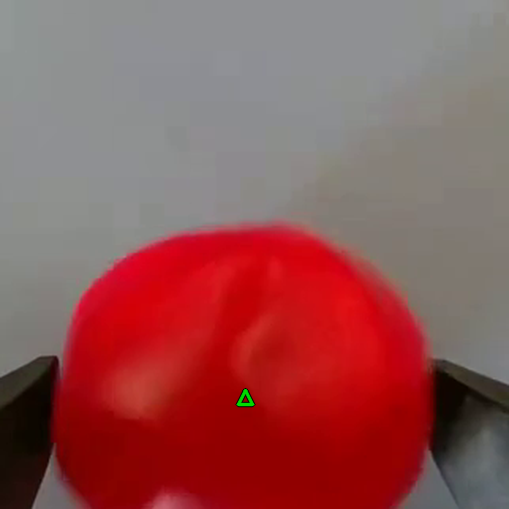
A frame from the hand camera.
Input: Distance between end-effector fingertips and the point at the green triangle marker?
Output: 28 millimeters
